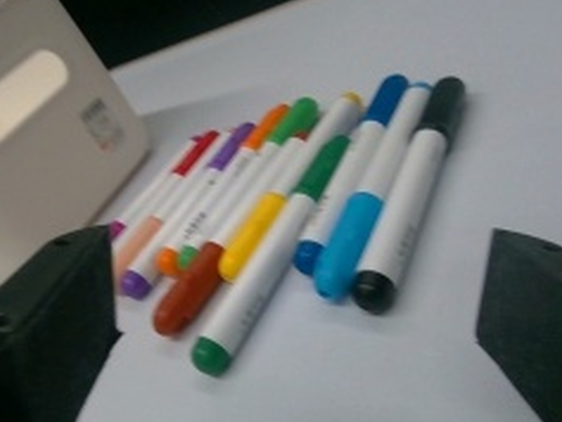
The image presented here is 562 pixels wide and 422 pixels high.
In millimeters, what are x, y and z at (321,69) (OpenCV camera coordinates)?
(29, -103, 381)

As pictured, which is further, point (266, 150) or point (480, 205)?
point (266, 150)

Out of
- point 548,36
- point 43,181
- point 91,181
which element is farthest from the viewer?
point 91,181

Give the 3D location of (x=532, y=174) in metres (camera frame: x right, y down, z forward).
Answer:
(0.097, -0.014, 0.205)

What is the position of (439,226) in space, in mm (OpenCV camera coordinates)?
(62, 6, 207)

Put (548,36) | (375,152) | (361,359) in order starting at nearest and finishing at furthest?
(361,359)
(375,152)
(548,36)

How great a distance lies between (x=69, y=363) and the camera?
3.04 inches

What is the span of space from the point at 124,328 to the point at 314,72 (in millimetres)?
230

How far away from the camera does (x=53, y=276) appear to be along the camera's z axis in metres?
0.077

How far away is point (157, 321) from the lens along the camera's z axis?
22.2 centimetres

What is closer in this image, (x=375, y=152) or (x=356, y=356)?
(x=356, y=356)

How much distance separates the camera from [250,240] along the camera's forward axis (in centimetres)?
23.4

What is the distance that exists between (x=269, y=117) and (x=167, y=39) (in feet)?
1.305

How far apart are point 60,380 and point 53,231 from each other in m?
0.289

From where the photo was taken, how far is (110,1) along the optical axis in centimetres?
65.5

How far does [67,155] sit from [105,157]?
31 mm

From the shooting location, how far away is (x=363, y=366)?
0.570ft

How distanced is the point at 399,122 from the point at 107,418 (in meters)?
0.190

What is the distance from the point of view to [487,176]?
0.710 ft

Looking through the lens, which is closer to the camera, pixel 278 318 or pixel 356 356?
pixel 356 356

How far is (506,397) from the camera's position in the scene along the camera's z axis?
0.146m

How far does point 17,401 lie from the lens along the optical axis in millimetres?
65

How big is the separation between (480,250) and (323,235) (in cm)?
5.9
